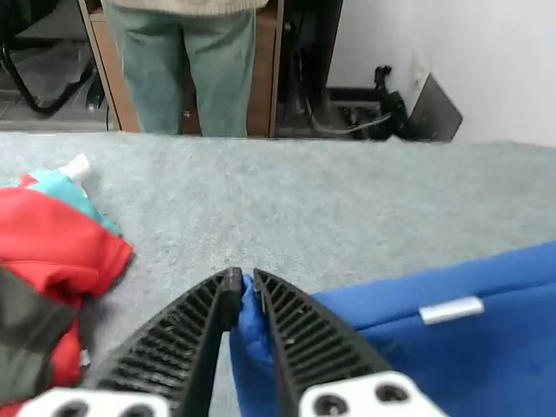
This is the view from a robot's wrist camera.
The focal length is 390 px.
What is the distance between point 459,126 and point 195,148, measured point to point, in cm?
111.7

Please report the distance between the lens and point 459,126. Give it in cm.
132.1

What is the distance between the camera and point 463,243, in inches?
16.6

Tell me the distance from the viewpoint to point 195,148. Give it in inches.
19.4

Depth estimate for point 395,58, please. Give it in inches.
68.7

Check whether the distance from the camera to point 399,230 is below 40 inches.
yes

